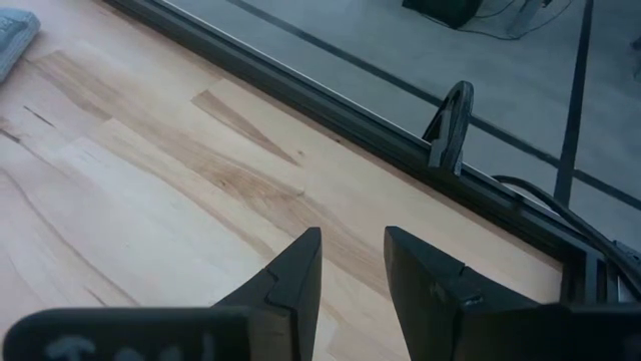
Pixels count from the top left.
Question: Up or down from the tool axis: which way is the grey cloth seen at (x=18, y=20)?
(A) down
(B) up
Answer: B

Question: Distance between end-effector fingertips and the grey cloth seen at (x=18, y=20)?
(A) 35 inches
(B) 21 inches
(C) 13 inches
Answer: C

